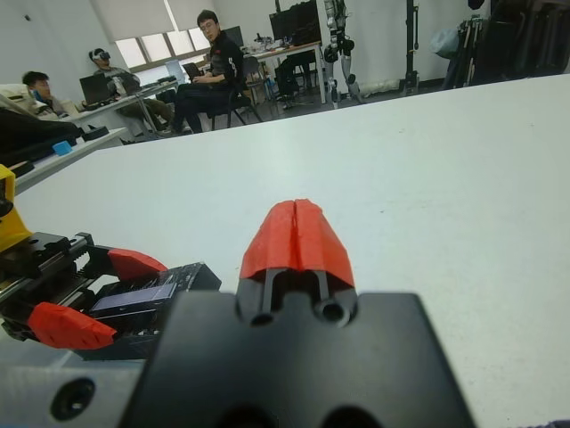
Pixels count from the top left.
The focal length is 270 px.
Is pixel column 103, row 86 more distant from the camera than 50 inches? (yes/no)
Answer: Yes
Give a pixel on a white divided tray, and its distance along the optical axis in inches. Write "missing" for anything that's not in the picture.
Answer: missing
